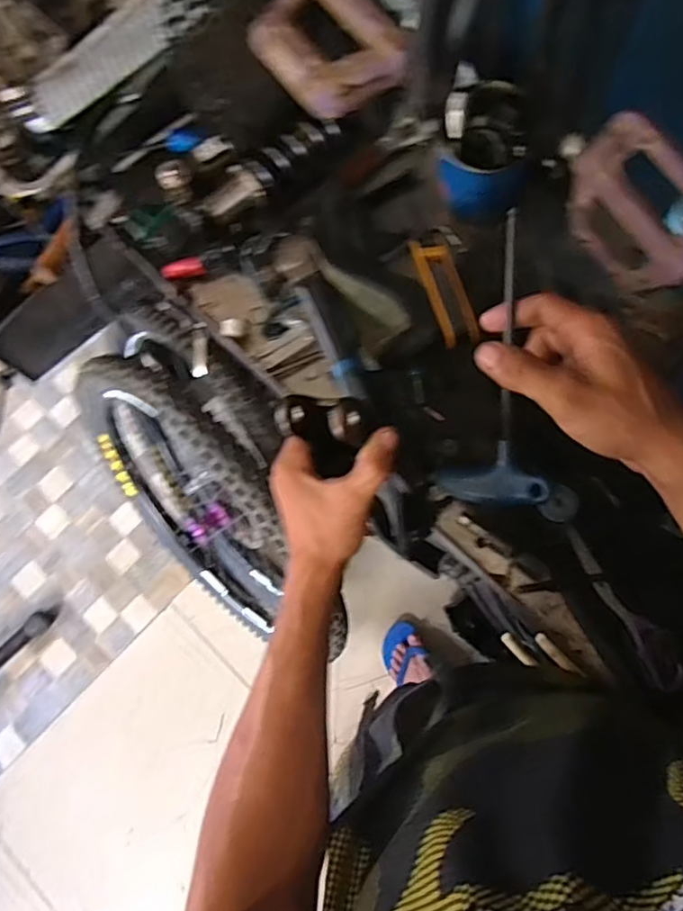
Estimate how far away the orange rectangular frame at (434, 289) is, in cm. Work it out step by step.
Edges: (413, 240), (454, 347)
Physical size ~ 12.2 cm
Apparent size = sqrt((454 - 413)**2 + (347 - 240)**2) = 115 px
Focal length ~ 590 px
Depth = focal length * physical size / apparent size = 590 * 12.2 / 115 = 62.6 cm
